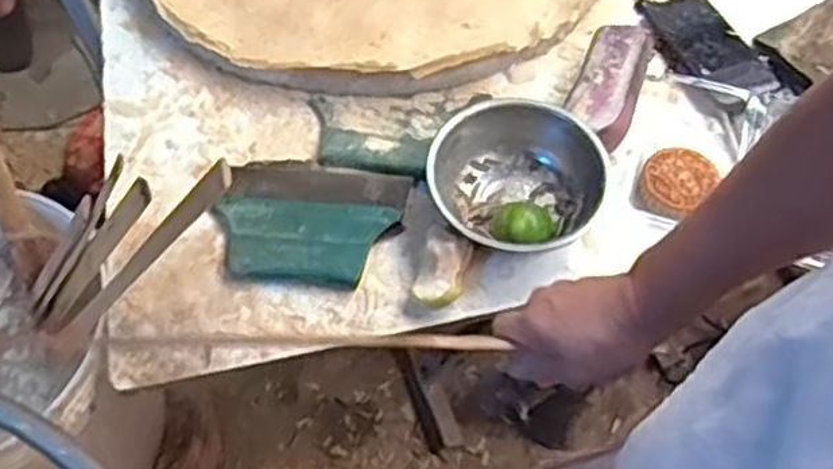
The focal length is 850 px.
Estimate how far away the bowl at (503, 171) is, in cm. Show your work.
Edges: (425, 175), (608, 175)
True size ≈ 17.6 cm
Size in pixels = 608 - 425 = 183 px
Distance = focal length * true size / size in pixels = 850 * 17.6 / 183 = 81.7 cm
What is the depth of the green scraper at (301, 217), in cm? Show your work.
Edges: (212, 208), (399, 224)
True size ≈ 18.1 cm
Size in pixels = sqrt((399 - 212)^2 + (224 - 208)^2) = 188 px
Distance = focal length * true size / size in pixels = 850 * 18.1 / 188 = 81.8 cm
